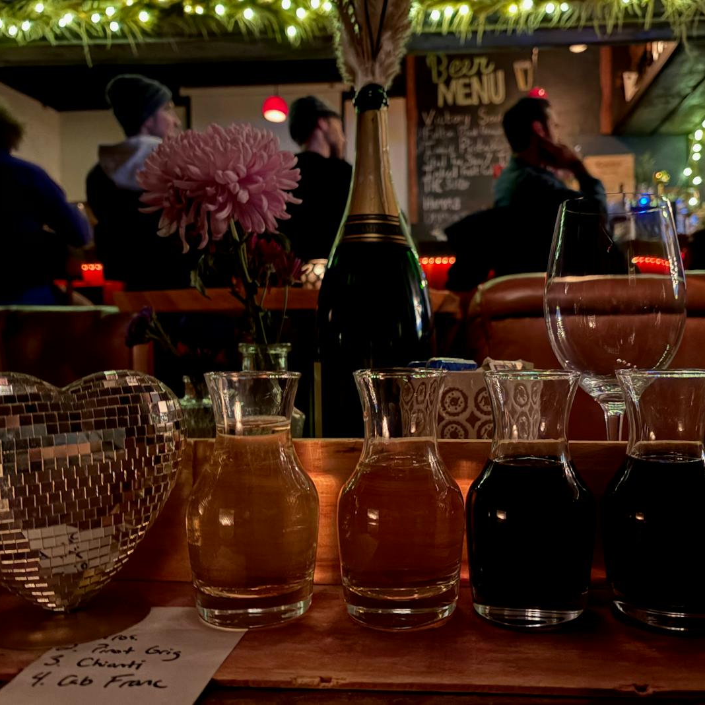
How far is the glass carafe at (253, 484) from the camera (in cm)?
45.7
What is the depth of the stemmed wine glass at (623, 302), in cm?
59.0
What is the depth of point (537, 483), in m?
0.45
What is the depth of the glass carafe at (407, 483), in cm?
45.6
